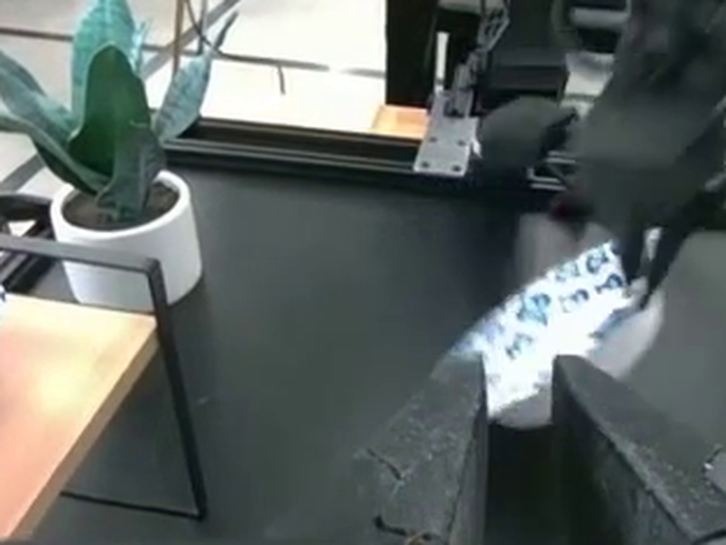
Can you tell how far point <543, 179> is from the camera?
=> About 28 in
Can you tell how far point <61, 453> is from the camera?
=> About 12 in
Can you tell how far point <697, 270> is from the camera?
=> About 25 in
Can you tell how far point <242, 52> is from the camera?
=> About 126 in
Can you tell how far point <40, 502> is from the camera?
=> About 12 in
